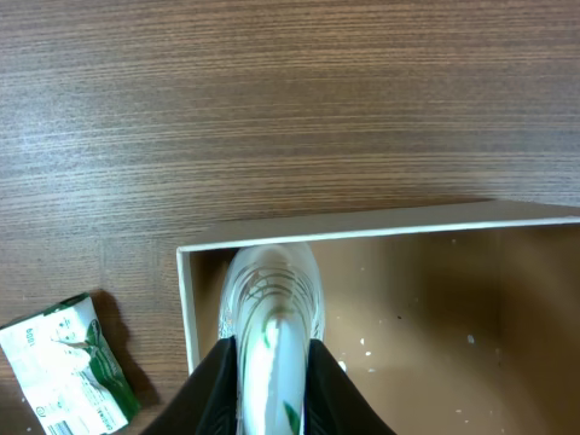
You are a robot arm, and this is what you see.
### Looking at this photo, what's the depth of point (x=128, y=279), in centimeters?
25.8 centimeters

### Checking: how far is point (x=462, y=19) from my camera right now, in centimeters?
24.3 centimeters

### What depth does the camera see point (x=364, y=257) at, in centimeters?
25.6 centimeters

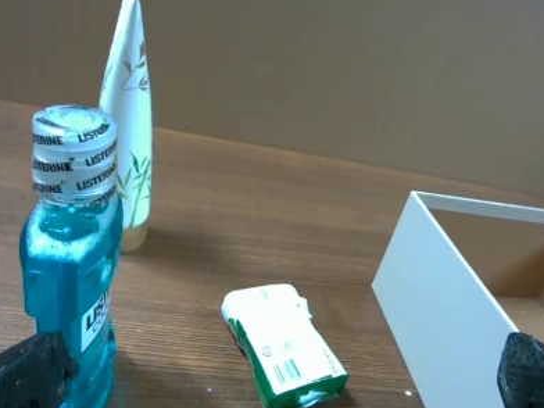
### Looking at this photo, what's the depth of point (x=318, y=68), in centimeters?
56.6 centimeters

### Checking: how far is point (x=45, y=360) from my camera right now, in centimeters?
9.0 centimeters

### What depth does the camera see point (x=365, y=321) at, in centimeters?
37.1 centimeters

